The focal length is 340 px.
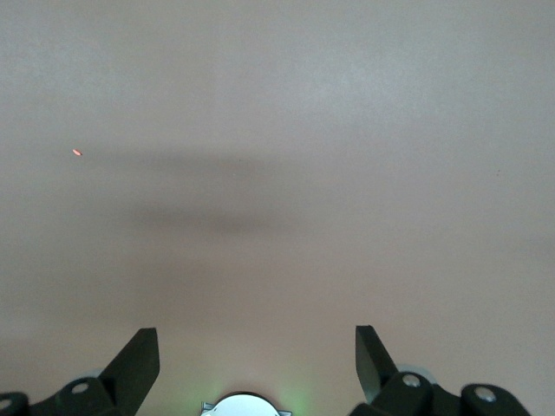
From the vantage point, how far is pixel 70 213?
599 millimetres

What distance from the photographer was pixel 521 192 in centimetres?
55.4

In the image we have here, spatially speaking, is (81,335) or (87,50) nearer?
(87,50)

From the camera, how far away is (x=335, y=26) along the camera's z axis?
1.639ft

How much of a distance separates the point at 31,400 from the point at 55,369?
104mm

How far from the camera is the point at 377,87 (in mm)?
520

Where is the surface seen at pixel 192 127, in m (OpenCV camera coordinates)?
(-0.142, -0.134, 0.549)

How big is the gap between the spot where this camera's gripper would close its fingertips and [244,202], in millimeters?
426

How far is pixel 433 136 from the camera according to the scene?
0.536 m

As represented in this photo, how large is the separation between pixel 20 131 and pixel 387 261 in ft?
2.201

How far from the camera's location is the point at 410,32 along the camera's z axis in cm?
49.7

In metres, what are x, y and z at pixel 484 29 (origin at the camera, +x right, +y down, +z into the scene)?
(0.303, -0.266, 0.491)

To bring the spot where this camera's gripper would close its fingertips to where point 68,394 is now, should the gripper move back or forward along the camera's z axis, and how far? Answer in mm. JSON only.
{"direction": "back", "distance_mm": 64}

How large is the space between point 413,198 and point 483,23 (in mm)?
276

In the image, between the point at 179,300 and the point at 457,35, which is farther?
the point at 179,300

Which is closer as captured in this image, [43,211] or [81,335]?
[43,211]

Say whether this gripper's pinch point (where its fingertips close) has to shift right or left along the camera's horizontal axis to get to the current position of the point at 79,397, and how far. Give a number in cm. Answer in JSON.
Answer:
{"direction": "left", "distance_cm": 4.8}

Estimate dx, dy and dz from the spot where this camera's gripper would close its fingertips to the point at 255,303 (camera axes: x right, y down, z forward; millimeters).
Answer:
(-35, 118, 468)

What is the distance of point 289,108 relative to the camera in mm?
535

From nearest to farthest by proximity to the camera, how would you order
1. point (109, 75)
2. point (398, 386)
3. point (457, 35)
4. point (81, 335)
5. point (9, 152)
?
point (398, 386), point (457, 35), point (109, 75), point (9, 152), point (81, 335)

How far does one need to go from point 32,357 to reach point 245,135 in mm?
640

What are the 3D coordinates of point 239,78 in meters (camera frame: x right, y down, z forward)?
(-0.063, -0.206, 0.526)

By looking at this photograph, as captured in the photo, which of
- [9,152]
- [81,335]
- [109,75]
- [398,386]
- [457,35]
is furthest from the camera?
[81,335]

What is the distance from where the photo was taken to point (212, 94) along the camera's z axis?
534mm

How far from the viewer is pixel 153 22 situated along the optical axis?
0.509 metres

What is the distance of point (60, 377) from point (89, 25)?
686mm

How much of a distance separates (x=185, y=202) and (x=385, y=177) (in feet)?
1.129
